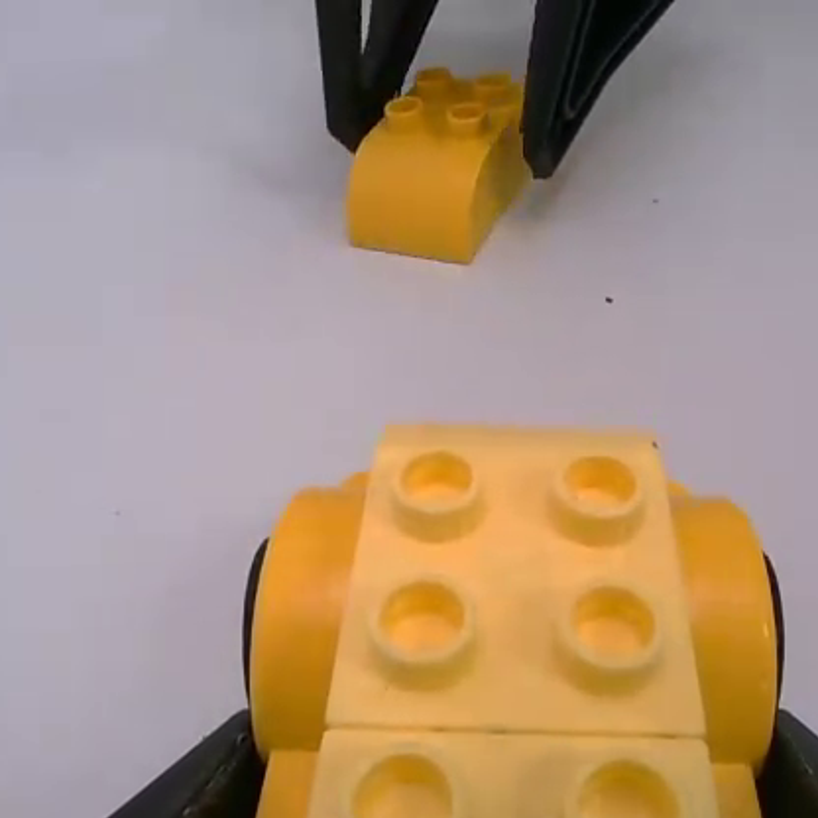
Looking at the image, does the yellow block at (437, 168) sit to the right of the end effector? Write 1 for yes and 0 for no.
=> 0
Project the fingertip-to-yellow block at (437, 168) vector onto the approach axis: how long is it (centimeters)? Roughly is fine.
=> ~12 centimetres
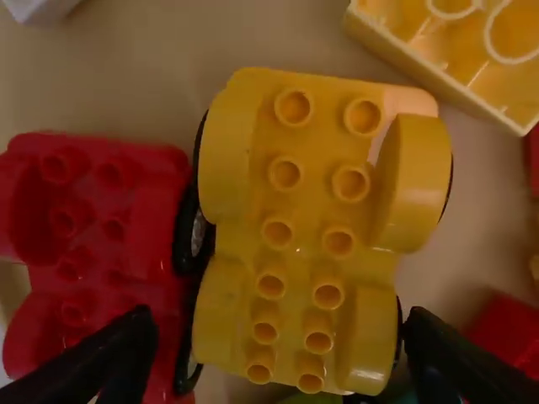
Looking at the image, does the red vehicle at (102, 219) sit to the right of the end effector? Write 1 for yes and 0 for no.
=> 0
